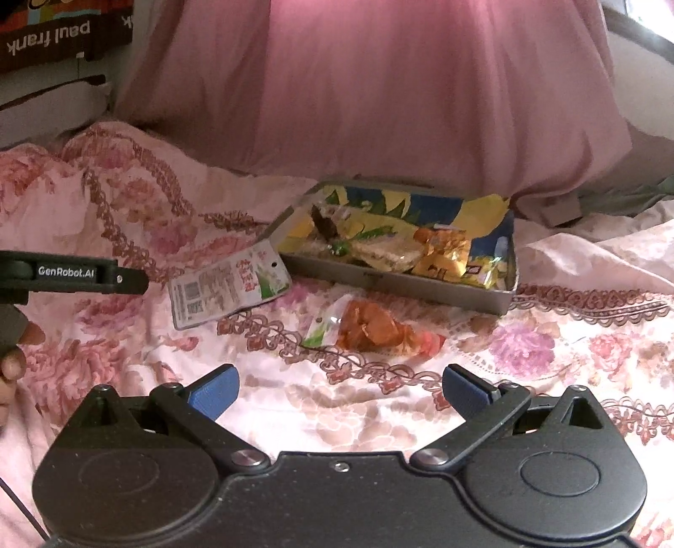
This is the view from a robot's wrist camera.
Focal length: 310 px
range offset point (193, 334) behind point (364, 401) (millimeters) ... 69
point-to-point distance the orange snack packet @ (371, 327)–point (383, 376) (millimeters) ... 54
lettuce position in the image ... not in this picture
measured depth of the white snack packet (millimeters) ... 379
